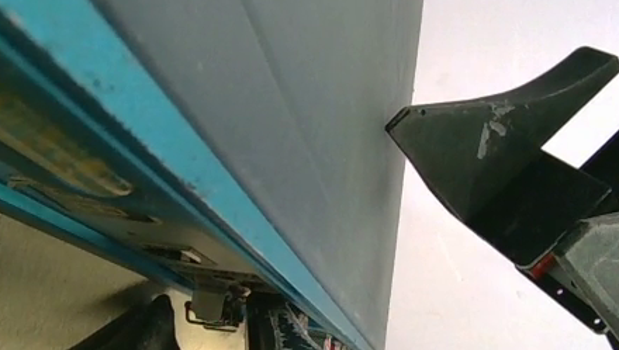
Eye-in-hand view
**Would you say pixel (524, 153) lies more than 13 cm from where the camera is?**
yes

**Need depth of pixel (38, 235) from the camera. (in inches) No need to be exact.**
about 4 in

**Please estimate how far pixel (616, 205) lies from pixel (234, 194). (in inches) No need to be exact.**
about 10 in

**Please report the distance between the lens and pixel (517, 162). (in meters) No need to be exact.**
about 0.29 m

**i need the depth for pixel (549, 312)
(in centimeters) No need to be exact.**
about 67 cm

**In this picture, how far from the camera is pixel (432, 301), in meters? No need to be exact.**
about 0.70 m

